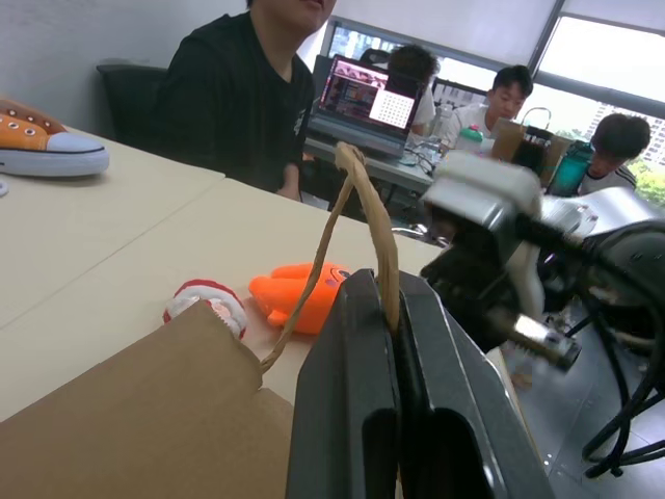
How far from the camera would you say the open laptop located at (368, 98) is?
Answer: 55.4 inches
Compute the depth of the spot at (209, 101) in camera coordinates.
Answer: 32.7 inches
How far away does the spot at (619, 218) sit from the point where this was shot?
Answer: 9.2 inches
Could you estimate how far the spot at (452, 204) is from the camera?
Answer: 6.5 inches
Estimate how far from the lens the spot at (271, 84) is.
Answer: 35.1 inches
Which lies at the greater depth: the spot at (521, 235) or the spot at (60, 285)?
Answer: the spot at (60, 285)
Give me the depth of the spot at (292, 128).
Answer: 38.3 inches
